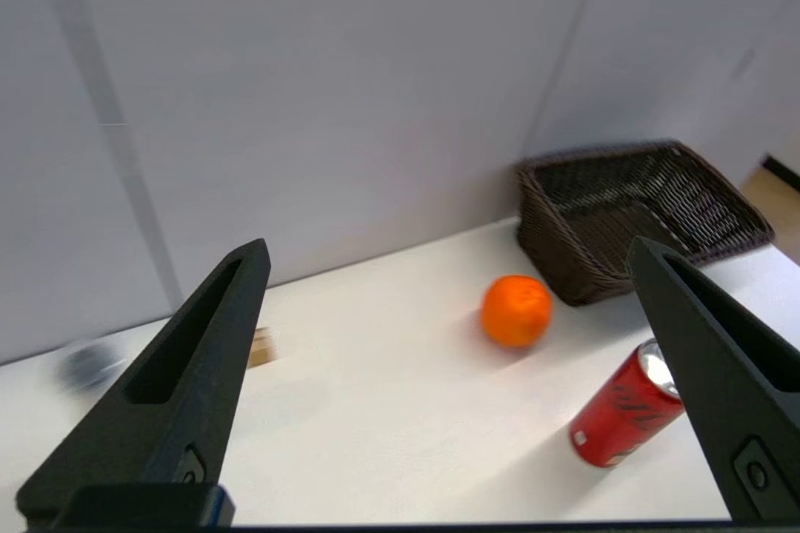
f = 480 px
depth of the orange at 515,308 approximately 49 centimeters
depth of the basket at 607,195 approximately 69 centimeters
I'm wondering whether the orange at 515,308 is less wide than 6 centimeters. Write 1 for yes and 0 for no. 0
